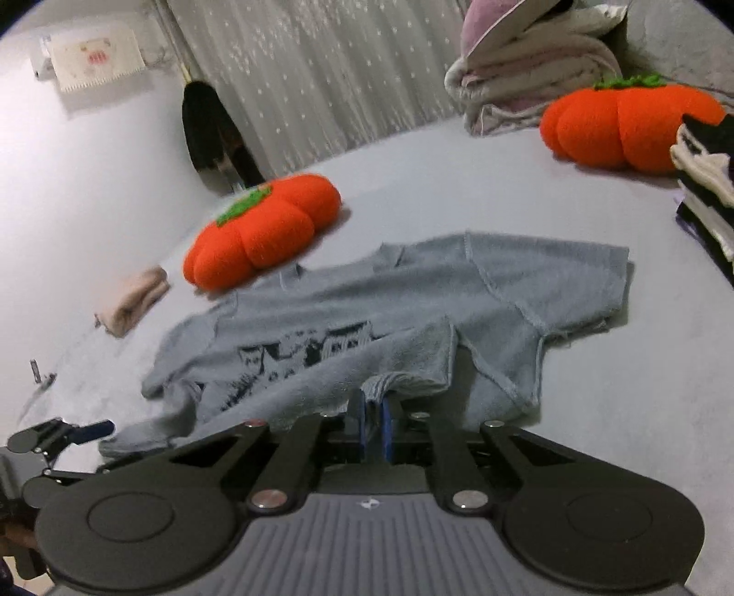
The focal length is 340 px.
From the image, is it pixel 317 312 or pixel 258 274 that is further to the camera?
pixel 258 274

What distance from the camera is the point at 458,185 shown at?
1.895 ft

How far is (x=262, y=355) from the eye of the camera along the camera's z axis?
37.7cm

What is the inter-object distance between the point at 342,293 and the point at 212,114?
2.628 meters

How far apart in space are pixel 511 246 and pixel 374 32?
2324 mm

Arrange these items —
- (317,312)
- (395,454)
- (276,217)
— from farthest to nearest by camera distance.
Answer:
(276,217) > (317,312) > (395,454)

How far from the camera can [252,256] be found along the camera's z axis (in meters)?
0.578

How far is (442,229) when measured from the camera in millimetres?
466

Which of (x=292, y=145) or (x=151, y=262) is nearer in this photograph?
(x=151, y=262)

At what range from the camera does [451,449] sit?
77mm

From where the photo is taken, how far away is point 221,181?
261.2 centimetres

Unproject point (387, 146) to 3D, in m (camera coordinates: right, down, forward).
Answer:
(0.072, -0.645, 1.173)

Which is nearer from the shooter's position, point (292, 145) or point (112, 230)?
point (112, 230)

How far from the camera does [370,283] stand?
1.296 ft

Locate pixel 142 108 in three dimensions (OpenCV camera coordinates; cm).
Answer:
(-176.3, -163.5, 185.4)

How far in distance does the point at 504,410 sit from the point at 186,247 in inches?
54.77

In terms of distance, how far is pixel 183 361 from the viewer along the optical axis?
43.2 centimetres

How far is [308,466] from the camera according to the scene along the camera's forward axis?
69 mm

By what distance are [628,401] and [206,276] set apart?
25.59 inches

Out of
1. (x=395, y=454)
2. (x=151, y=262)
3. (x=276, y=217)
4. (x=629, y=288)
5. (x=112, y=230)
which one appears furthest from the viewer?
(x=151, y=262)

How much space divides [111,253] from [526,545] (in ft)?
7.733

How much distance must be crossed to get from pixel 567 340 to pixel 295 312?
0.311 meters

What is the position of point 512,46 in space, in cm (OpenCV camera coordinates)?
(37.9, -71.4, 62.6)
